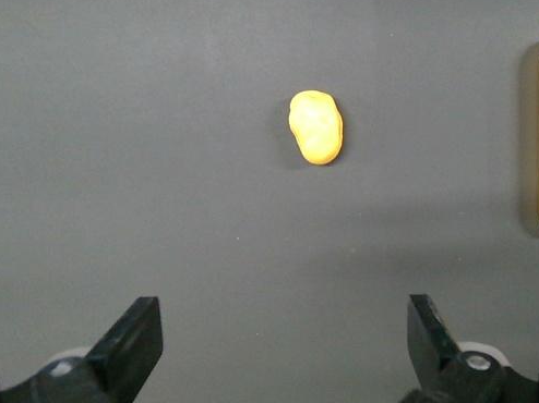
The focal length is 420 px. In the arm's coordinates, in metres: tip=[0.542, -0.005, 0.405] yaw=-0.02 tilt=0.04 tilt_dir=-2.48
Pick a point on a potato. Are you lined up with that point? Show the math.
Potato: at (314, 115)
Going straight down, the gripper lands at: (313, 176)
Gap right in the image: about 0.004 m
Gap up in the image: about 0.080 m
Image right, in the arm's axes = (cos(yaw), sin(yaw)) = (cos(-0.02), sin(-0.02)) = (1.000, -0.020)
Image up, in the arm's axes = (-sin(yaw), cos(yaw)) = (0.020, 1.000)
Move = gap right * image right + gap up * image up = 0.004 * (1.000, -0.020) + 0.080 * (0.020, 1.000) = (0.006, 0.080) m
Target = tip + move = (0.542, -0.005) + (0.006, 0.080) = (0.548, 0.075) m
Distance to move = sqrt(0.006^2 + 0.080^2) = 0.080 m
Lined up (within 0.02 m)? 0.080 >= 0.02, so no
